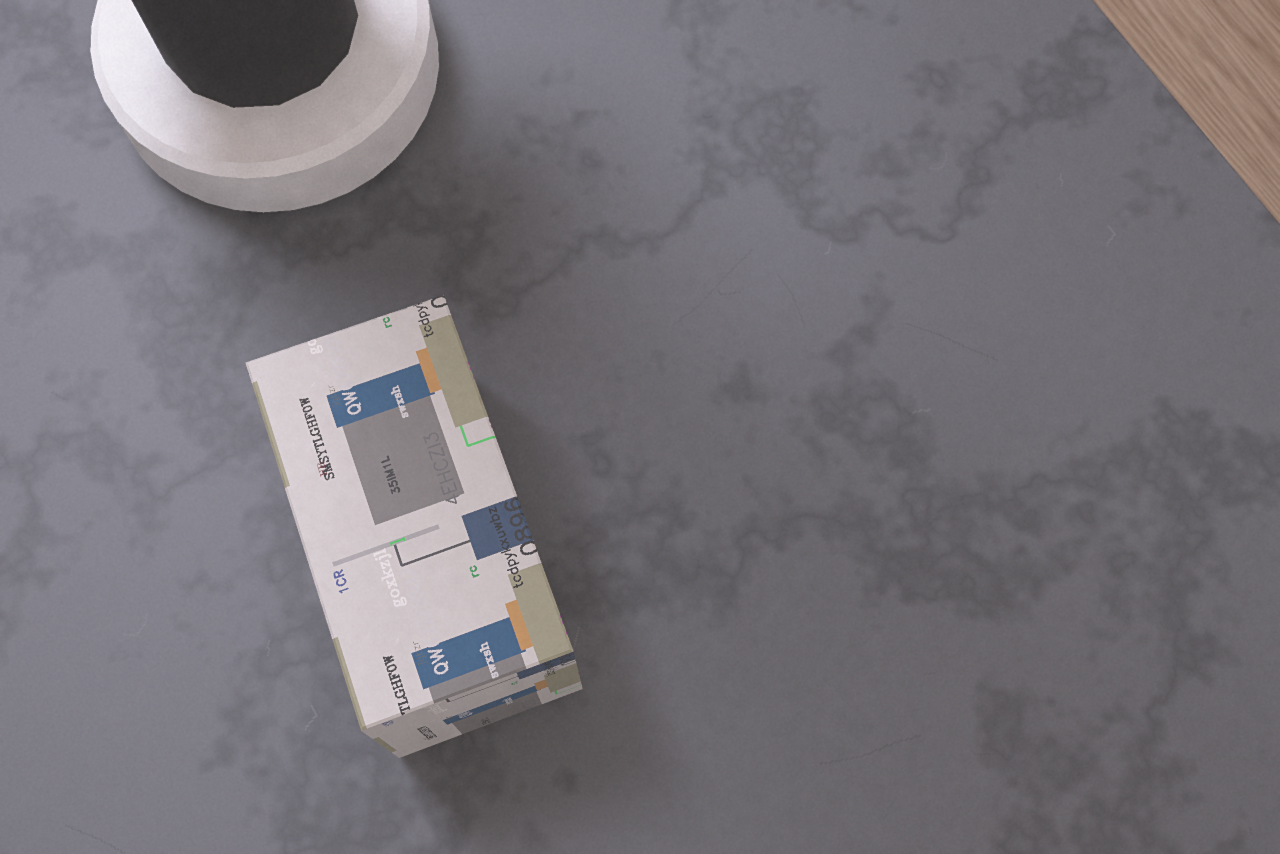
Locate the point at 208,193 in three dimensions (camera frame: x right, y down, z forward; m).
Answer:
(-0.161, -0.087, 0.563)

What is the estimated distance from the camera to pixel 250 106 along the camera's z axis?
1.802ft

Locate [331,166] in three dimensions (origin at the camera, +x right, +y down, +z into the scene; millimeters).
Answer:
(-113, -95, 551)

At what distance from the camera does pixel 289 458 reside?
18.32 inches

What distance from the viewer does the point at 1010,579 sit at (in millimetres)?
530

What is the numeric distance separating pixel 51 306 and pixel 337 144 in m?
0.125

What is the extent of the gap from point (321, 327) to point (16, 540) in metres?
0.131

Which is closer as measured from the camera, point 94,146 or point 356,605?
point 356,605

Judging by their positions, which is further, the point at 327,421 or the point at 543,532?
the point at 543,532

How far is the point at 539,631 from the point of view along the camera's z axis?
0.448 m

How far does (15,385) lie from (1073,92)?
1.366ft

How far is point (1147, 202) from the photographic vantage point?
57.6 centimetres

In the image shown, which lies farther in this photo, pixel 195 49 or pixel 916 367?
pixel 916 367

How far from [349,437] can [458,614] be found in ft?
0.217

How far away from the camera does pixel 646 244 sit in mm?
570

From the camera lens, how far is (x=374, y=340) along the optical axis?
1.568 feet

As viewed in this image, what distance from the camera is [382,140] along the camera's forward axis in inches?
22.04

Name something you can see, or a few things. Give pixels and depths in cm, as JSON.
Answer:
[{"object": "box", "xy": [412, 529], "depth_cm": 45.8}]
